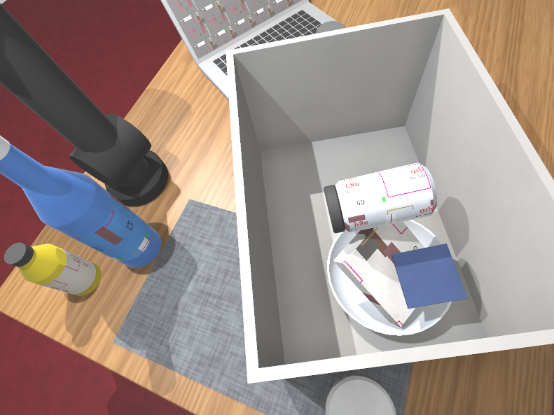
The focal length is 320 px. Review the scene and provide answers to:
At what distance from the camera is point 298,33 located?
29.48 inches

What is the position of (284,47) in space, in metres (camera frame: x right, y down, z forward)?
(0.010, -0.216, 0.428)

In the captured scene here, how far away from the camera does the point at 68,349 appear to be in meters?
1.308

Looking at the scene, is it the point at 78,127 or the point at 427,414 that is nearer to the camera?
the point at 427,414

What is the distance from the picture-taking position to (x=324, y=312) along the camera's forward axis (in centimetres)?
47.4

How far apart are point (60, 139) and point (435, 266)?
6.935ft

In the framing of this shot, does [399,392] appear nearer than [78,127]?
Yes

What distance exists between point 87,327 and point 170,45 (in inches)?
82.31

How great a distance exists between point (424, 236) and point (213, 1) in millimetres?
669

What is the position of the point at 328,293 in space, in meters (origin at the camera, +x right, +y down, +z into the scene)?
(0.078, 0.132, 0.485)

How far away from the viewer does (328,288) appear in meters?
0.488

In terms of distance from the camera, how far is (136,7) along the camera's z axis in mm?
2367

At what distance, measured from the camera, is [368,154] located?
58.7 centimetres

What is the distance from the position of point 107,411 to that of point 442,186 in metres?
1.382

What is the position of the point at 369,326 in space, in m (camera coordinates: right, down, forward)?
(0.123, 0.158, 0.422)

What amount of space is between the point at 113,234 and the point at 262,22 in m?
0.619

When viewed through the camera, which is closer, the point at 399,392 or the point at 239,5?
the point at 399,392

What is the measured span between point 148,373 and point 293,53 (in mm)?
506

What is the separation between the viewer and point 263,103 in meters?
0.512

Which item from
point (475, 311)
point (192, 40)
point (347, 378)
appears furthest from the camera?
point (192, 40)

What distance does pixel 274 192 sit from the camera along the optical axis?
57.6 cm

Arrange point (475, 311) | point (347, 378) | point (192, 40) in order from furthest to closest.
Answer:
point (192, 40)
point (475, 311)
point (347, 378)

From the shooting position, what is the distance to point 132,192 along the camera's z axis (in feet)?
1.891
